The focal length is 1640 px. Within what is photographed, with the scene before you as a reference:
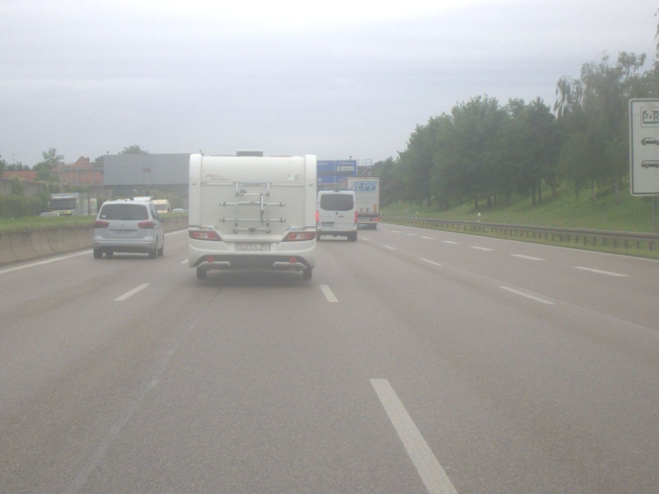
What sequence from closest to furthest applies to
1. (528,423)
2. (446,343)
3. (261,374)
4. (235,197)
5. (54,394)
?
(528,423)
(54,394)
(261,374)
(446,343)
(235,197)

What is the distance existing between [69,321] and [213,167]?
928 cm

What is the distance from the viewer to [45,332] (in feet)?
63.2

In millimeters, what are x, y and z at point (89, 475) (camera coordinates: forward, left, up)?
(9285, 1360, -1288)

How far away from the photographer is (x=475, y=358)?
16627mm

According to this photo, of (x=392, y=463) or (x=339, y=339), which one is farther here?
(x=339, y=339)

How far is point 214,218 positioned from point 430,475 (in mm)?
20841

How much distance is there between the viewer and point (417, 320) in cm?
2231

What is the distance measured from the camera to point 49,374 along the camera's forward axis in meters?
14.7

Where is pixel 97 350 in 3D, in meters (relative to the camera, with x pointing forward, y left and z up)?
(17.66, 2.50, -1.11)

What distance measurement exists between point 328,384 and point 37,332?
6.45 meters

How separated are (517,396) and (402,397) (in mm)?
970

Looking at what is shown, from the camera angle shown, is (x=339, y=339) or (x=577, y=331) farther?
(x=577, y=331)

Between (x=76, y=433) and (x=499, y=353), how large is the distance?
7.17 metres

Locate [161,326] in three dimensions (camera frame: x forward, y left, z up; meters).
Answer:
(20.63, 2.13, -0.99)

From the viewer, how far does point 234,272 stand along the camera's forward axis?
3297 centimetres

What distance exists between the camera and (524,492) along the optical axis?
9020 millimetres

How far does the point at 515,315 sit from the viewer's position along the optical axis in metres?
23.6

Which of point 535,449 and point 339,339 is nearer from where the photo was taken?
point 535,449

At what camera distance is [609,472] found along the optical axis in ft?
31.5

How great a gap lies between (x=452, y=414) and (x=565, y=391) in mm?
2015

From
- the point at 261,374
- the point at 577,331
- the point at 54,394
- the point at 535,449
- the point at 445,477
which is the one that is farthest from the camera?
the point at 577,331

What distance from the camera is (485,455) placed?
33.2 feet
